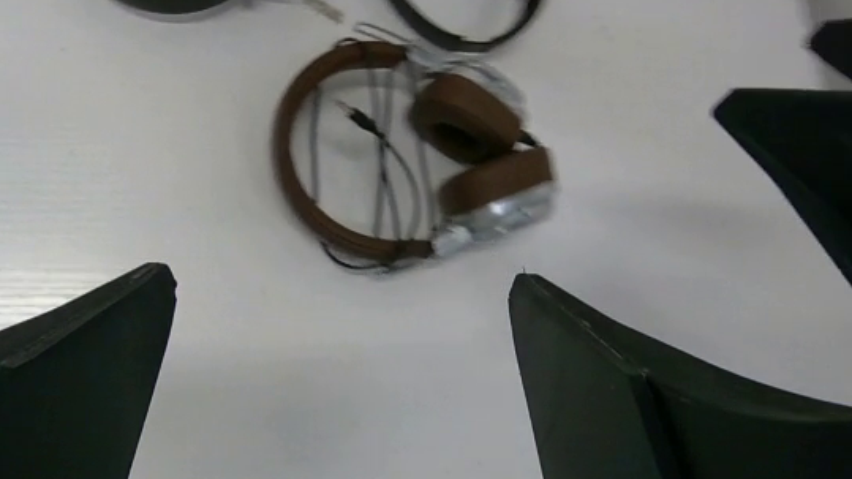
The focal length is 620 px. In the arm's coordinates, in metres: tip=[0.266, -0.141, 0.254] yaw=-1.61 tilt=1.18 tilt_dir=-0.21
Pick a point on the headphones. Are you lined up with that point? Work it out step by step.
Headphones: at (467, 114)
Where the gripper would land if lowered vertically: (194, 338)
Gap right in the image ~ 0.148 m
Gap up in the image ~ 0.141 m
Image right, in the arm's axes = (cos(yaw), sin(yaw)) = (cos(-1.61), sin(-1.61)) = (-0.039, -0.999)
Image up, in the arm's axes = (-sin(yaw), cos(yaw)) = (0.999, -0.039)
Move = gap right * image right + gap up * image up = 0.148 * (-0.039, -0.999) + 0.141 * (0.999, -0.039) = (0.135, -0.153) m
Goal = tip + move = (0.266, -0.141) + (0.135, -0.153) = (0.401, -0.294) m
Distance to move = sqrt(0.135**2 + (-0.153)**2) = 0.204 m
Lined up (within 0.02 m)? 0.204 >= 0.02, so no
